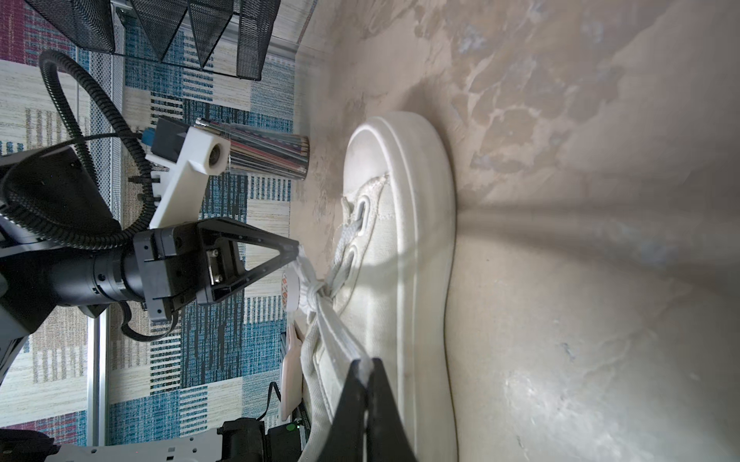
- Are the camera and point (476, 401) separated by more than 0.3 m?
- Nope
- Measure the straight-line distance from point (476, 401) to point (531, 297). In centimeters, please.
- 7.0 cm
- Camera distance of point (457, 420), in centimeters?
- 16.2 cm
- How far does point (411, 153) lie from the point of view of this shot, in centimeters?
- 15.4 cm
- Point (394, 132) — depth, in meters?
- 0.160 m
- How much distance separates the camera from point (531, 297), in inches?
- 4.8 in
